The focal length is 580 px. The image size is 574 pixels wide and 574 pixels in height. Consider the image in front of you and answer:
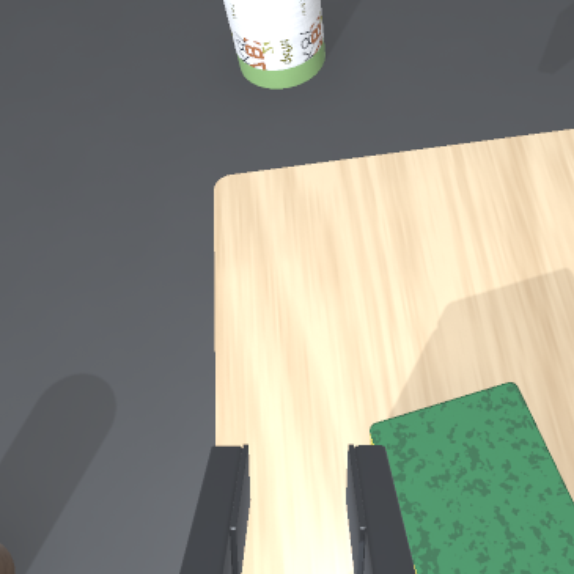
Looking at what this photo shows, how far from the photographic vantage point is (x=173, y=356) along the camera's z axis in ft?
1.036

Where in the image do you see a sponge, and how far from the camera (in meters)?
(502, 522), 0.214 meters

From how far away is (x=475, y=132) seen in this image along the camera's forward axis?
1.206 ft

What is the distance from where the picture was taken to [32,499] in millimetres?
286

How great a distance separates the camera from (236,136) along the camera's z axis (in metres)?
0.394

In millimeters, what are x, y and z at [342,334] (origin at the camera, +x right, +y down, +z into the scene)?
(30, 26, 308)

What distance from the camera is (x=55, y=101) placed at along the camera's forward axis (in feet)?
1.429

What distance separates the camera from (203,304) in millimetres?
330

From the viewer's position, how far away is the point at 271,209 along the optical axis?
1.174ft

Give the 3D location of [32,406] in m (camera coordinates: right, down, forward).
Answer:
(-0.136, 0.064, 0.312)

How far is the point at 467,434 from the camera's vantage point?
0.765 feet
